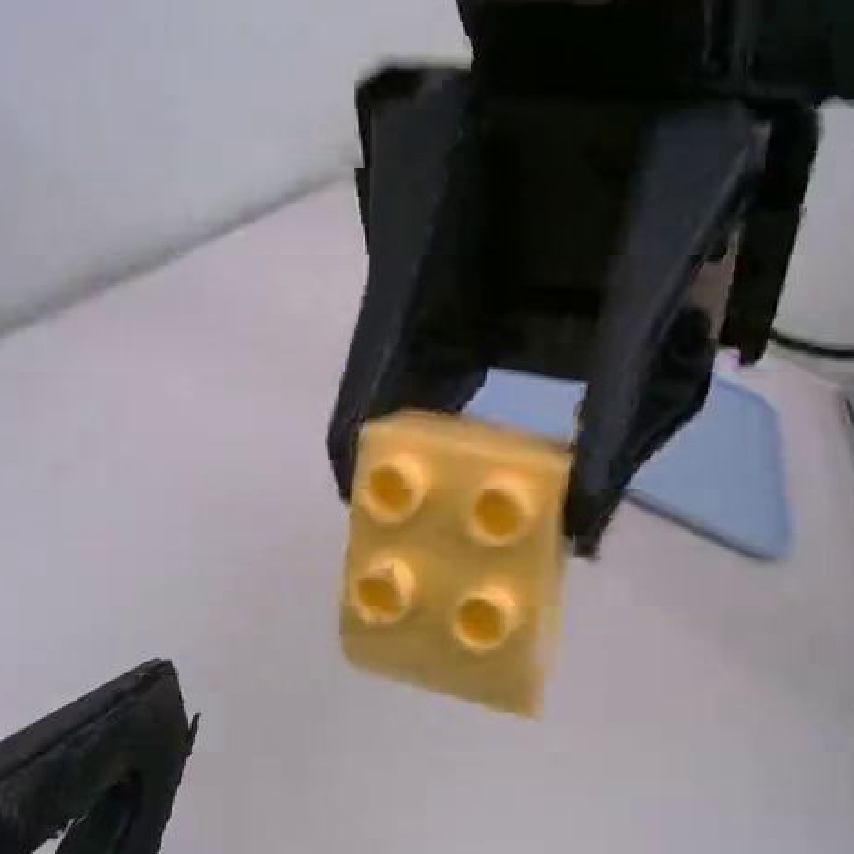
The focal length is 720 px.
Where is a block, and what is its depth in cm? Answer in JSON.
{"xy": [455, 535], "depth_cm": 10.2}
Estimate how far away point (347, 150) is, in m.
0.86
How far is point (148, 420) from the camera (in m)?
0.45
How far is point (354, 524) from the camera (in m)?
0.11
